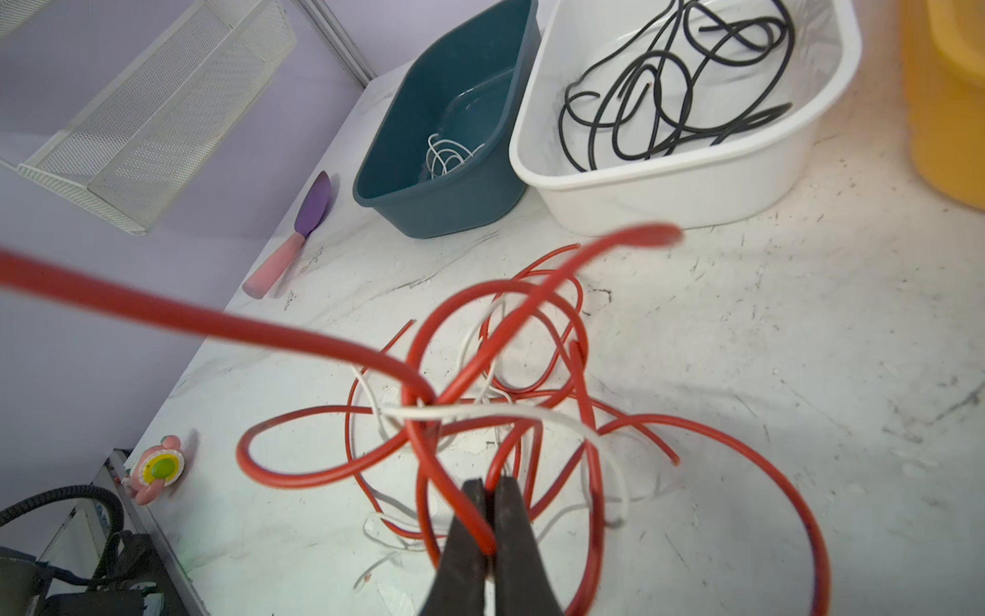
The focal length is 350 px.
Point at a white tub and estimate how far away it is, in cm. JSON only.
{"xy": [703, 187], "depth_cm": 16.8}
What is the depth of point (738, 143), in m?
0.14
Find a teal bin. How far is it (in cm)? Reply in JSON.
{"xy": [463, 86], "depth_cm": 42.6}
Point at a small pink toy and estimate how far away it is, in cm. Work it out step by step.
Location: (159, 467)
Endpoints: (143, 454), (170, 484)
Size in pixels = sqrt((170 - 143)^2 + (484 - 454)^2) = 40 px
Real size: about 3.7 cm
Depth = focal length * real size / size in pixels = 350 * 3.7 / 40 = 32.4 cm
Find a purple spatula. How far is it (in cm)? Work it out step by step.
Location: (316, 204)
Endpoints: (251, 297), (330, 182)
Size in pixels = sqrt((330 - 251)^2 + (297 - 182)^2) = 140 px
Real size: about 18.7 cm
Depth = focal length * real size / size in pixels = 350 * 18.7 / 140 = 46.8 cm
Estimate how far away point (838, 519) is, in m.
0.13
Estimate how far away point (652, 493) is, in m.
0.16
